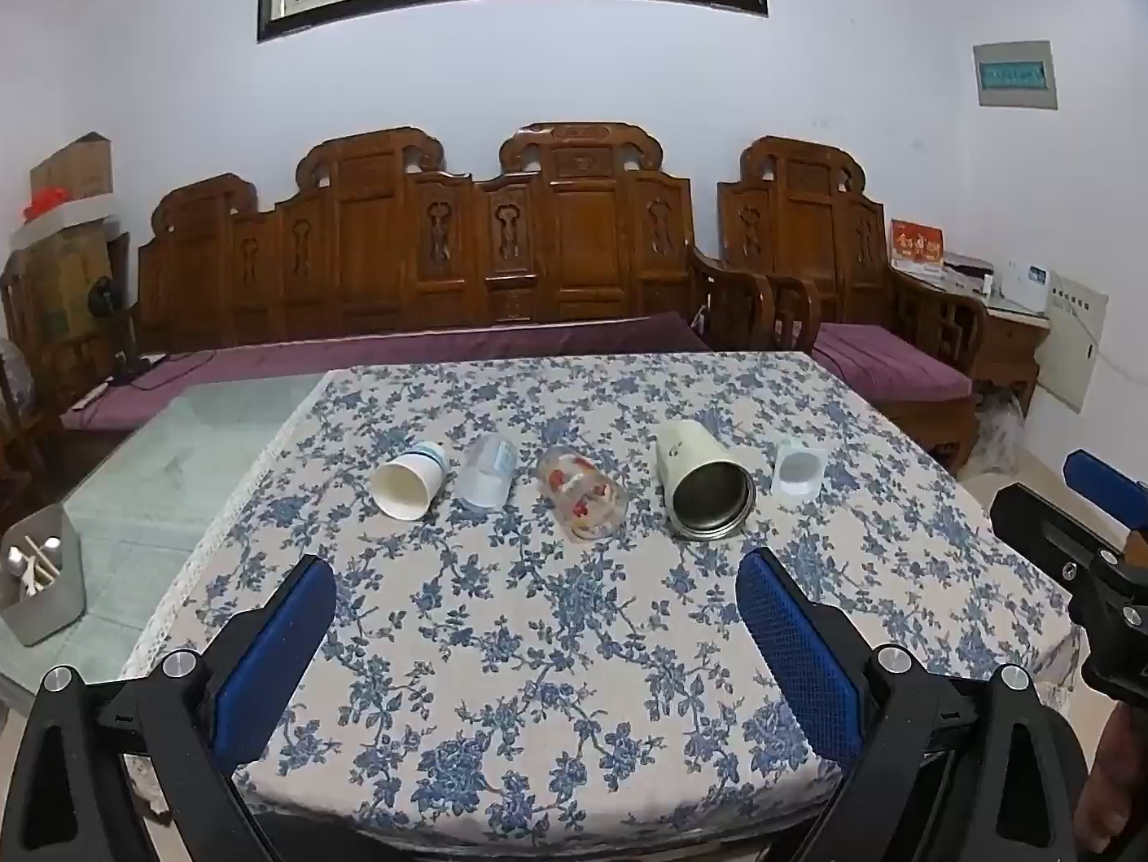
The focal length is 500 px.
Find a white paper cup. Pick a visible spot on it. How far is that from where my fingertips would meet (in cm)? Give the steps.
Where the fingertips would meet: pixel (536, 546), depth ≈ 13.1 cm
White paper cup: pixel (409, 483), depth ≈ 51.4 cm
Ahead = object depth − fingertip depth = 51.4 − 13.1 = 38.3 cm
Right of the fingertips ≈ -13.5 cm
Down from the fingertips ≈ 3.7 cm
Total distance = √(ahead² + right² + down²) = √(38.3² + (-13.5)² + 3.7²) = 40.8 cm
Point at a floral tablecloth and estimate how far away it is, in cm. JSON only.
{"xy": [539, 677], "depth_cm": 34.5}
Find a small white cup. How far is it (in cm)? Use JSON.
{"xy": [797, 475], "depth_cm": 52.4}
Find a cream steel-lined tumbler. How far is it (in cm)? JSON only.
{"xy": [703, 481], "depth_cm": 47.6}
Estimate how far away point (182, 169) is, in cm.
140.3
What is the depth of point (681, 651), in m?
0.361
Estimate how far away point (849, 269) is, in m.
1.493
